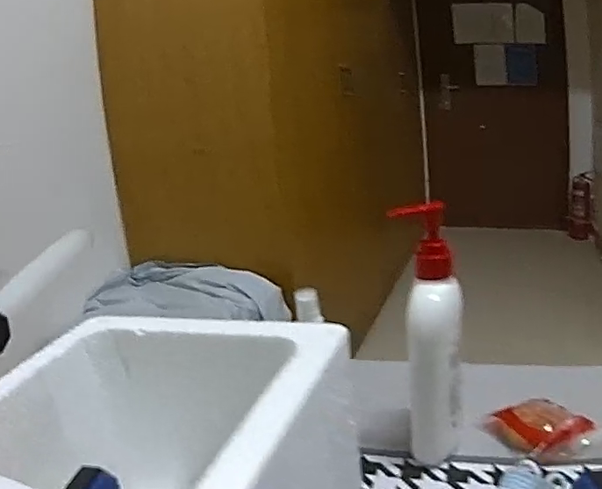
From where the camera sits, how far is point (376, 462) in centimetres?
40.1

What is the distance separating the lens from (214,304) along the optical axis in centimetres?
141.3

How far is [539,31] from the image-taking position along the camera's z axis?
3266 mm

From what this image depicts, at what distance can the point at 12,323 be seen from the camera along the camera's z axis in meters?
0.192

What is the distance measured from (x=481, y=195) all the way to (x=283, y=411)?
3.796m

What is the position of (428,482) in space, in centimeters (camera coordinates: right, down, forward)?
(9.5, 17.8, 36.8)

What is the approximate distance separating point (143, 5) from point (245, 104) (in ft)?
1.549

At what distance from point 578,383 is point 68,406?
1.462 feet

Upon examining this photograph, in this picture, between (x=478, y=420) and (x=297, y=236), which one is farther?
(x=297, y=236)

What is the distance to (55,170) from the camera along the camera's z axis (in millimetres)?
1433

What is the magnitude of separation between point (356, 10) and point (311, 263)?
120.9cm

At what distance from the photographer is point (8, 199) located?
50.08 inches

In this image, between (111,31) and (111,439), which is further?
(111,31)

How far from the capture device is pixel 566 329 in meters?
2.153

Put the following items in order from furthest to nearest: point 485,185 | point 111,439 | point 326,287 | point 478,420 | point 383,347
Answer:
1. point 485,185
2. point 383,347
3. point 326,287
4. point 478,420
5. point 111,439

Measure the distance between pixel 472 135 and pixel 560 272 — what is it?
1289mm

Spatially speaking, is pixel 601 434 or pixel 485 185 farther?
pixel 485 185

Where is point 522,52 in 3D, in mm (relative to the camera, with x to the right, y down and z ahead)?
(1494, -1381, 3353)

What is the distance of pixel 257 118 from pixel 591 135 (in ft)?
9.401

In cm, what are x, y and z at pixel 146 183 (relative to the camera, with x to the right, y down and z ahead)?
(-49.0, -20.2, 165.4)

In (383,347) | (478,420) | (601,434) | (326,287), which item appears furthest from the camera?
(383,347)

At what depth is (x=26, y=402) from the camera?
0.851 ft

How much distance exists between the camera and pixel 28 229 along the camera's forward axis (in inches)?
52.71
